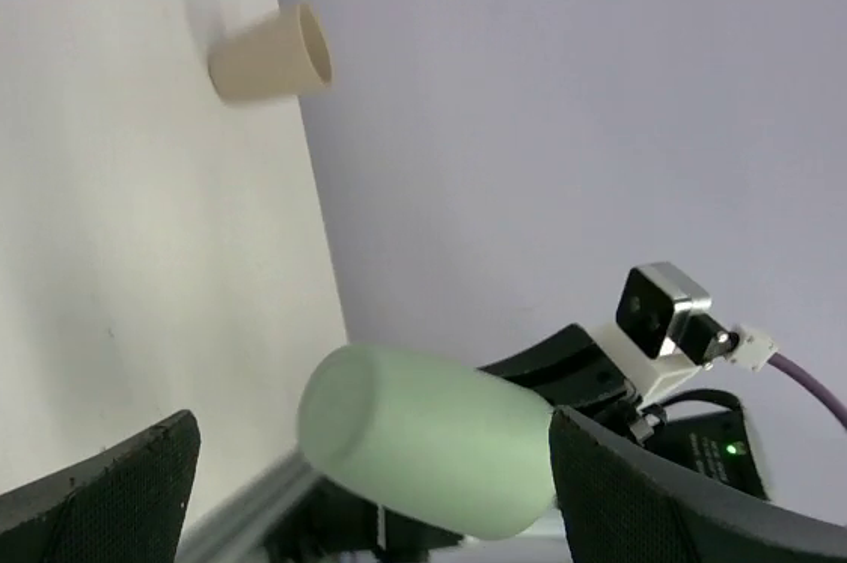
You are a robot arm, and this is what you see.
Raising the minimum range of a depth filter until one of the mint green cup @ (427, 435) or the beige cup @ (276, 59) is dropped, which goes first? the mint green cup
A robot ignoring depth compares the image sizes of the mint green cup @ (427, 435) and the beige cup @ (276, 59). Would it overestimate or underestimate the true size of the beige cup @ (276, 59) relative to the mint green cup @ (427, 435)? underestimate
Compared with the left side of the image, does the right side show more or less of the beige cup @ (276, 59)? less
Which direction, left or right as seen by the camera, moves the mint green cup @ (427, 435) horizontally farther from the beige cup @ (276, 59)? right
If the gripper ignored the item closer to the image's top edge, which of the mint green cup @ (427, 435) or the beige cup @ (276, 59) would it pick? the mint green cup
